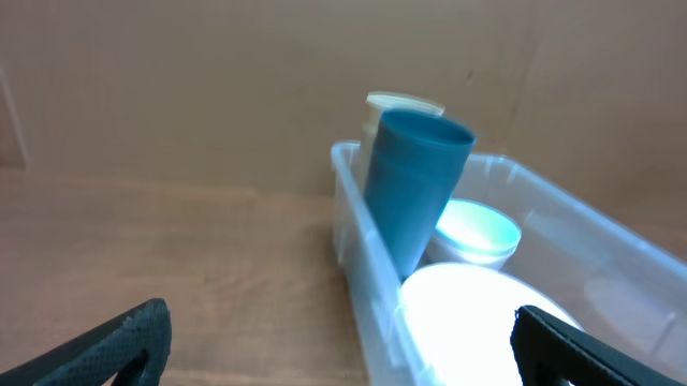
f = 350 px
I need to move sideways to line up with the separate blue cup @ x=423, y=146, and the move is 6.4 centimetres right.
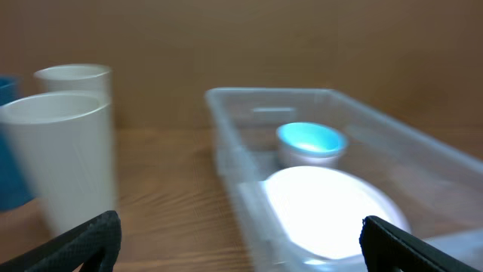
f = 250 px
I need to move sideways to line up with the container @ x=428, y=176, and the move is 25.7 centimetres right.
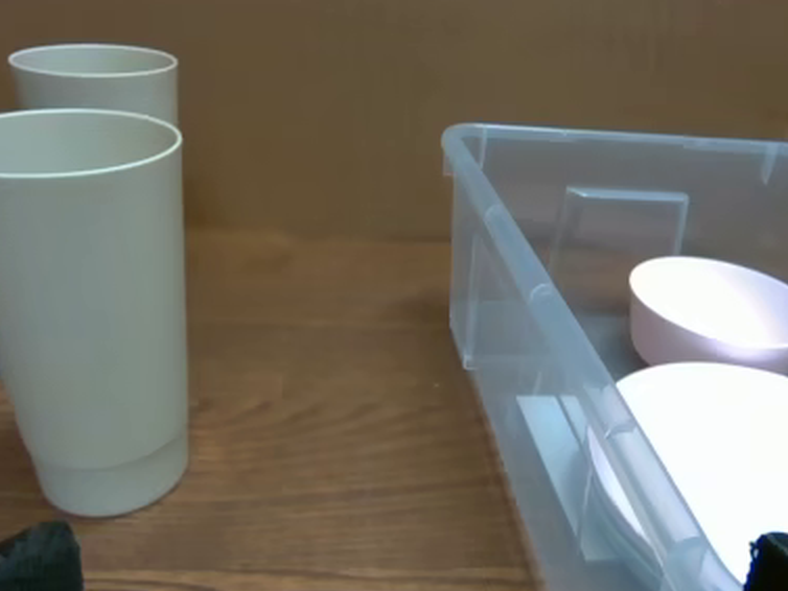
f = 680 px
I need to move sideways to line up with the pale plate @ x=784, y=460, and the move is 19.0 centimetres right.
